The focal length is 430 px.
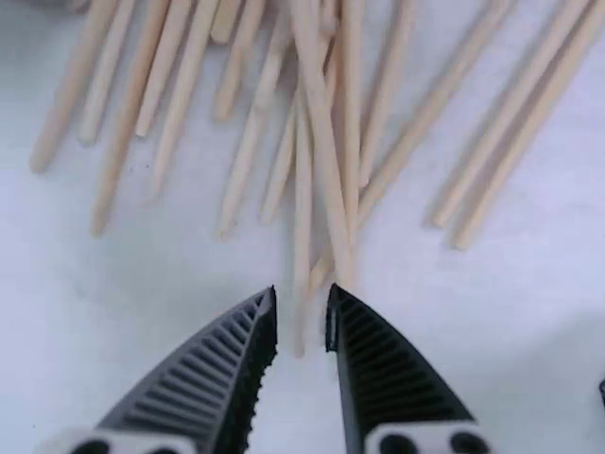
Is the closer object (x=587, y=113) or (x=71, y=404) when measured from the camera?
(x=587, y=113)

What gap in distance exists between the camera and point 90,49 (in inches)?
5.27

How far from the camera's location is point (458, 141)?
13.6cm

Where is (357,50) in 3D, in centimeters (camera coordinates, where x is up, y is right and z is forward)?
(5.3, 1.6, 12.7)

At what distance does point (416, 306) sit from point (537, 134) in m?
0.070

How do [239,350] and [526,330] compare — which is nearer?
[239,350]

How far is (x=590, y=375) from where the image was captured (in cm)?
16.3

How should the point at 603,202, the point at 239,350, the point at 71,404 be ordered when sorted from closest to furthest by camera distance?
the point at 239,350, the point at 603,202, the point at 71,404

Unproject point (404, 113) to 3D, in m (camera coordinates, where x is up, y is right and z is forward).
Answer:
(0.036, 0.032, 0.134)

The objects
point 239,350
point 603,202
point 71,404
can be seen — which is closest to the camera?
point 239,350

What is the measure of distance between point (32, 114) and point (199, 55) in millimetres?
63

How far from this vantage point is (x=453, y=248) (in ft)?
0.487

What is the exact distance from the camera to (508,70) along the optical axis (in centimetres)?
12.7

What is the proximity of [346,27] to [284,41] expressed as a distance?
1.9 centimetres

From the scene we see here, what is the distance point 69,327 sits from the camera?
0.582 feet

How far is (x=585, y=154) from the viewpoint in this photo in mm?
133

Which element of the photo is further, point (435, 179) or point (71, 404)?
point (71, 404)

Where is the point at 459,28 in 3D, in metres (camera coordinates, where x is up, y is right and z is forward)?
(0.058, 0.046, 0.124)

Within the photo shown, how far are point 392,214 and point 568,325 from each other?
0.255 ft

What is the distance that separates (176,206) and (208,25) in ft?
0.198

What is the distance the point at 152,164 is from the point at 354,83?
2.85 inches

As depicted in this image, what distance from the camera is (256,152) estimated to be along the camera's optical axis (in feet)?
0.464

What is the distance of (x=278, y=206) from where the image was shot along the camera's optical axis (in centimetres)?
14.9
